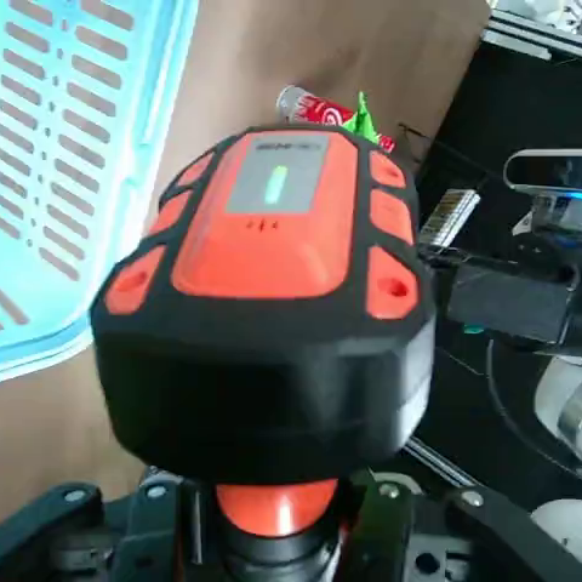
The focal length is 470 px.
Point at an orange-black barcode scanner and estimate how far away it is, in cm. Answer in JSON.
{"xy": [263, 327], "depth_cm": 7.1}
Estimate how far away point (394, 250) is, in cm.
8.8
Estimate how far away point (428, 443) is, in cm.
139.4
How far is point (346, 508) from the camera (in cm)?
11.5
